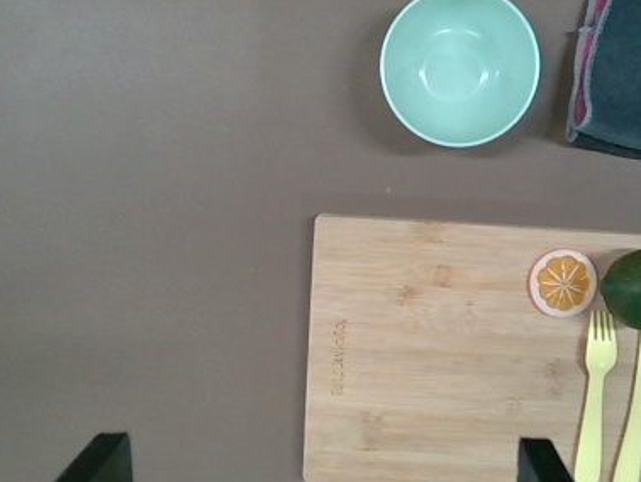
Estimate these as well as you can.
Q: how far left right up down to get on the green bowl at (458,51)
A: 3.3 inches to the right and 5.8 inches up in the tool frame.
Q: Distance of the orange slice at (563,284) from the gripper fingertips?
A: 16.5 inches, roughly.
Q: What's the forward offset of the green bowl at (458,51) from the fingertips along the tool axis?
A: Roughly 15.1 inches ahead of the tips.
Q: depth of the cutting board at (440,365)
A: 22.1 inches, roughly.
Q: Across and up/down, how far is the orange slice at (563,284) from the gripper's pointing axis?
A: To line the gripper up with the orange slice at (563,284) in its own frame, it should move 6.8 inches to the right and 1.7 inches down.
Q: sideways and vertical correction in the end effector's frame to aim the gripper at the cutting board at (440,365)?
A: The sideways and vertical offset from the gripper's axis to the cutting board at (440,365) is 2.8 inches to the right and 4.5 inches down.
